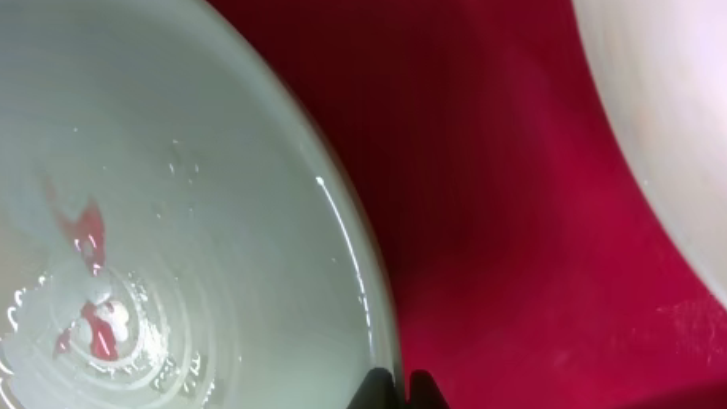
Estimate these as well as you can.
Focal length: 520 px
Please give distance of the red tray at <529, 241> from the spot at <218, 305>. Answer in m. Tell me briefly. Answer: The estimated distance from the spot at <218, 305> to the red tray at <529, 241> is 0.071 m.
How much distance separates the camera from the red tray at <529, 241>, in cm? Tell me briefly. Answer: The depth of the red tray at <529, 241> is 9.2 cm.
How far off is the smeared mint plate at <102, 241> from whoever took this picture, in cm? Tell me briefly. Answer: From the viewpoint of this photo, the smeared mint plate at <102, 241> is 13.0 cm away.
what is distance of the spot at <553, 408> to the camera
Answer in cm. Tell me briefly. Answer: Along the camera's viewing axis, the spot at <553, 408> is 9.8 cm out.
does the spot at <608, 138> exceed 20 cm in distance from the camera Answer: nope
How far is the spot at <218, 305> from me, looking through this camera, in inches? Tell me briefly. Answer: From the lens, the spot at <218, 305> is about 4.7 in away.
